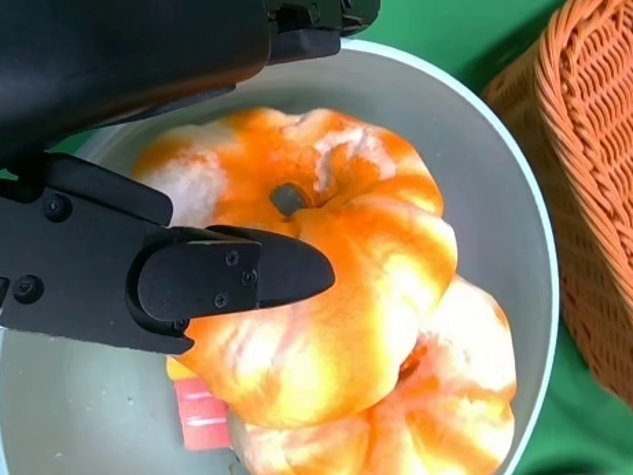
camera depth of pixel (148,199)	5 inches.
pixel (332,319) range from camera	6 inches.
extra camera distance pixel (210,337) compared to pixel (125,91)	3 inches.
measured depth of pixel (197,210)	6 inches.
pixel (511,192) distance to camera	9 inches.
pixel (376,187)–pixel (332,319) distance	2 inches.
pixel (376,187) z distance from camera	7 inches.
